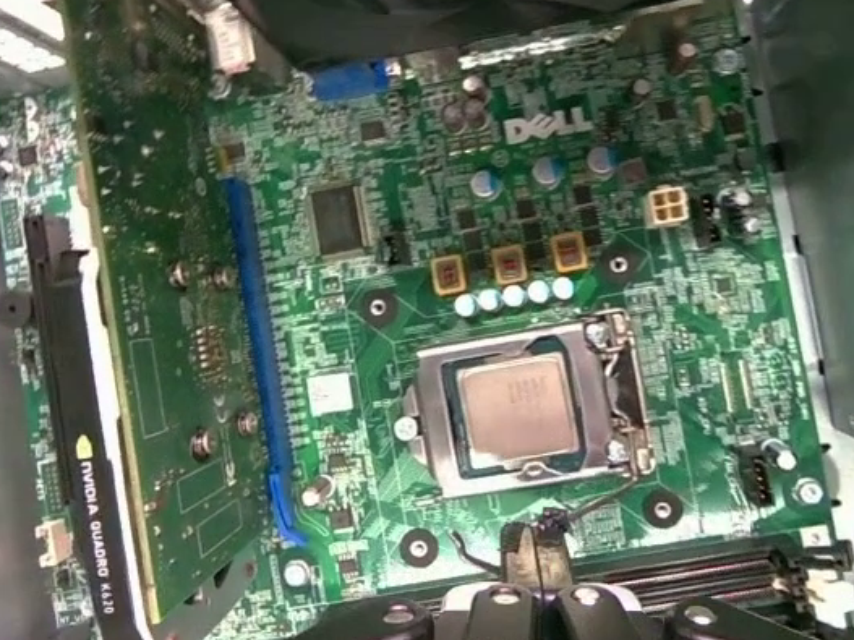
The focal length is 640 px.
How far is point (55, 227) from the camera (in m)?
0.198
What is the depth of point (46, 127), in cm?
20.8
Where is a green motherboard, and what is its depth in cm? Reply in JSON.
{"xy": [540, 208], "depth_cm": 19.8}
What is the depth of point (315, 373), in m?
0.200
